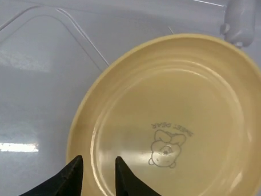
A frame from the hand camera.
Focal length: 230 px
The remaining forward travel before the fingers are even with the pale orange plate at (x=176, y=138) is 61 millimetres.
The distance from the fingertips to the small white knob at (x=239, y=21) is 223 millimetres.
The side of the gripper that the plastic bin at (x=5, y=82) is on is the left.
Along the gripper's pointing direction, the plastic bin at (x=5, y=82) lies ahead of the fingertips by 83 millimetres.
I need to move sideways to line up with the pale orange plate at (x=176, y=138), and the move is 76 millimetres right.
